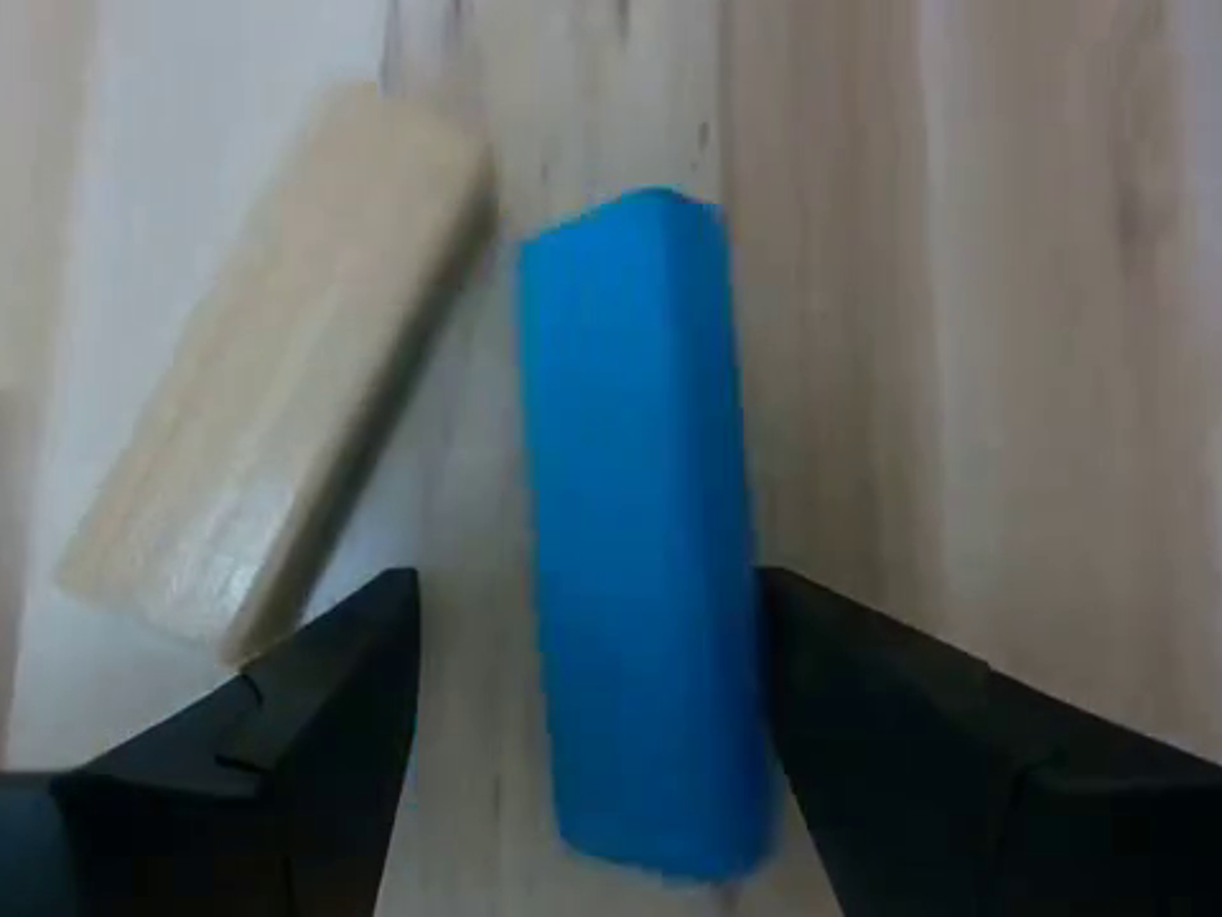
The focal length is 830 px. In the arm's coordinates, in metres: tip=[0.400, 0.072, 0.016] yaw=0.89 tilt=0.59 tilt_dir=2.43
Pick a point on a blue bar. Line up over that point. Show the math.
Blue bar: at (635, 520)
Spot straight below the gripper: (583, 609)
Gap right in the picture ≈ 0.004 m
Gap up in the picture ≈ 0.009 m
Picture right, in the arm's axes = (cos(yaw), sin(yaw)) = (cos(0.89), sin(0.89)) = (0.629, 0.777)
Picture up, in the arm's axes = (-sin(yaw), cos(yaw)) = (-0.777, 0.629)
Move = gap right × picture right + gap up × picture up = 0.004 × (0.629, 0.777) + 0.009 × (-0.777, 0.629) = (-0.004, 0.009) m
Target = tip + move = (0.400, 0.072) + (-0.004, 0.009) = (0.396, 0.081) m
Distance to move = √((-0.004)² + 0.009²) = 0.010 m
Already lined up (within 0.02 m)? 0.010 < 0.02, so yes
